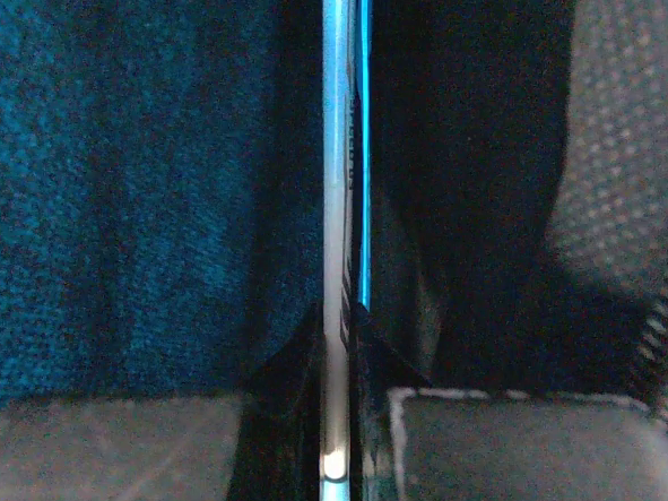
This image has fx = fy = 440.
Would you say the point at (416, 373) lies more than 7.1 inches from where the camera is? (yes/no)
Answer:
no
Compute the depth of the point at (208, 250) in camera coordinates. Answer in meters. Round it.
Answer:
0.14 meters
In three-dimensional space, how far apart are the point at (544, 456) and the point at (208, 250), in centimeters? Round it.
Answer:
12 centimeters
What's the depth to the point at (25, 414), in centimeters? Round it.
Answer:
3 centimeters
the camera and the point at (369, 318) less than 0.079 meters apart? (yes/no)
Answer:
no
